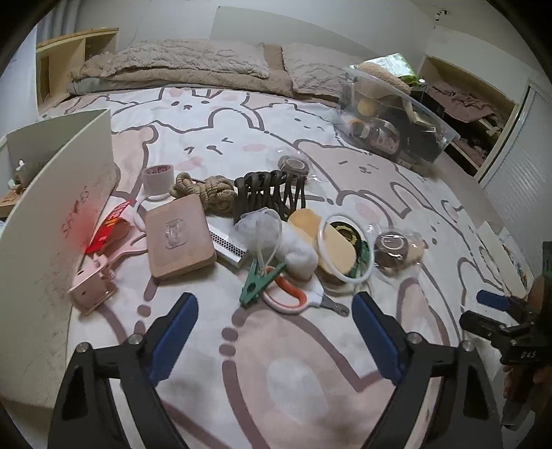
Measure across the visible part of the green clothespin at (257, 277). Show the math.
Physical span ≈ 2.2 cm
Endpoints: (249, 270), (266, 286)
Apparent span = √((266 − 249)² + (286 − 270)²) = 23 px
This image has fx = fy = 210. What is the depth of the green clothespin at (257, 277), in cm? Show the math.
Distance from the camera = focal length × physical span / apparent span = 210 × 2.2 / 23 = 20.1 cm
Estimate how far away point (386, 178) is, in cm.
44.0
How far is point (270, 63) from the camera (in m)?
0.737
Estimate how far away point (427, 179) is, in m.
0.530
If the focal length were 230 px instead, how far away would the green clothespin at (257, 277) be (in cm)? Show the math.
Distance from the camera = focal length × physical span / apparent span = 230 × 2.2 / 23 = 22.0 cm
